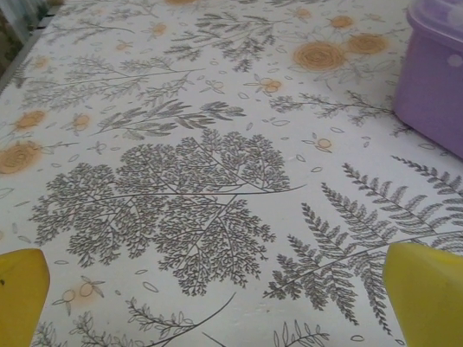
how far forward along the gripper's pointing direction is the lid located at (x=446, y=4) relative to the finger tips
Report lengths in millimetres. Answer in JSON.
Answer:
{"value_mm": 103}
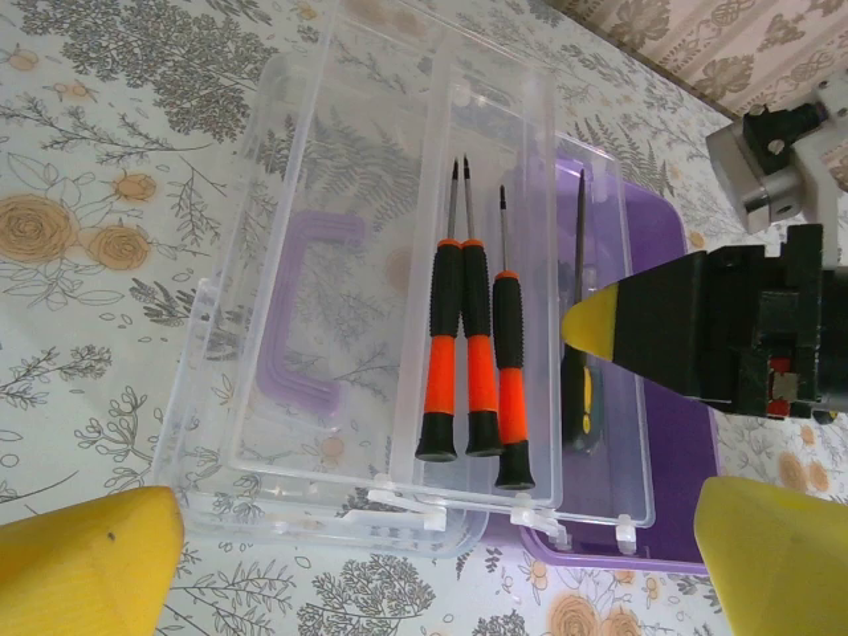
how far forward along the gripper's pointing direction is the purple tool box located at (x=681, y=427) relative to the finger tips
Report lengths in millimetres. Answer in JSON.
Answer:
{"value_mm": 203}
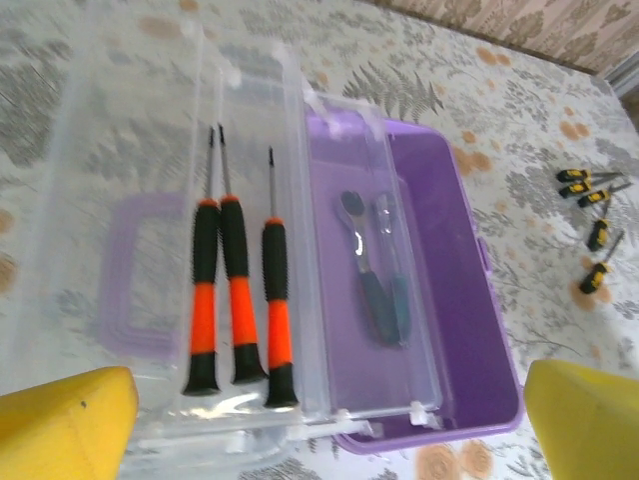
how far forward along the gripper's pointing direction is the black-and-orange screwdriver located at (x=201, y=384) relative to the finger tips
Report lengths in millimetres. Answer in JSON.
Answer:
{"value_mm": 46}
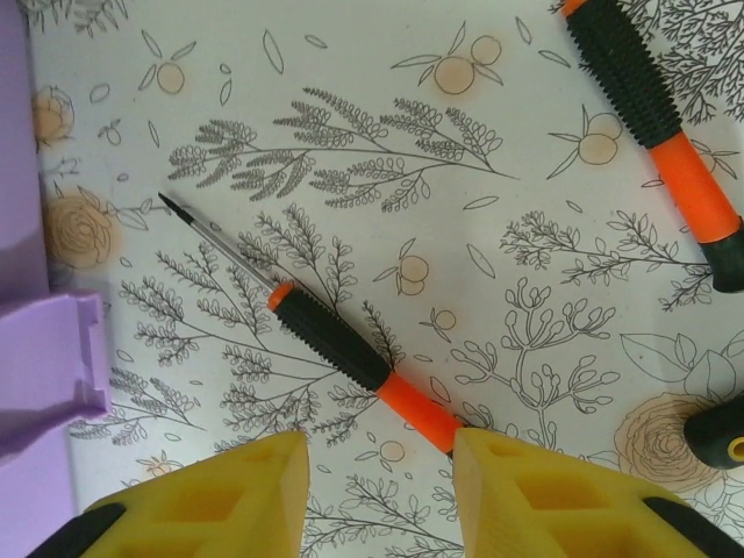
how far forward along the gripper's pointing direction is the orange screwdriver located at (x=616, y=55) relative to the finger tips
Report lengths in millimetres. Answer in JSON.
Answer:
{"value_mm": 62}
